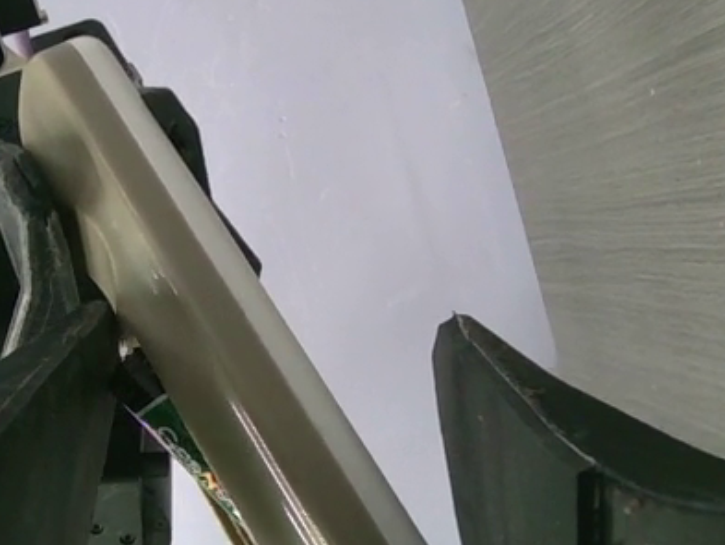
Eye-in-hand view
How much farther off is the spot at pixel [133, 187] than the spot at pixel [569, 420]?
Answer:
3.7 cm farther.
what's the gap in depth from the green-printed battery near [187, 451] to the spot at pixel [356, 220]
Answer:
60.2 cm behind.
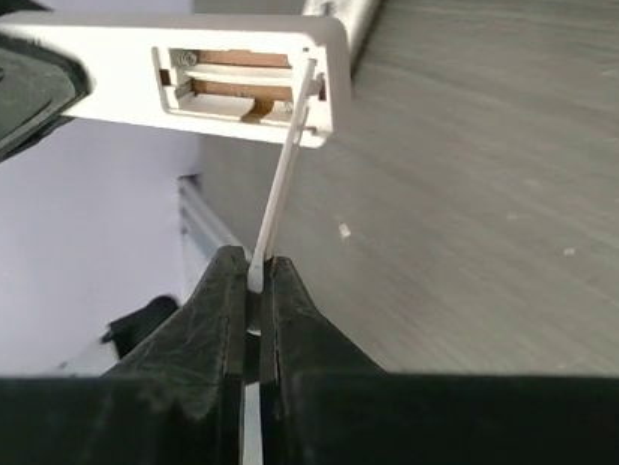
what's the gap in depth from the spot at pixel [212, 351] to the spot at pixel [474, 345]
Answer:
27.3 cm behind.
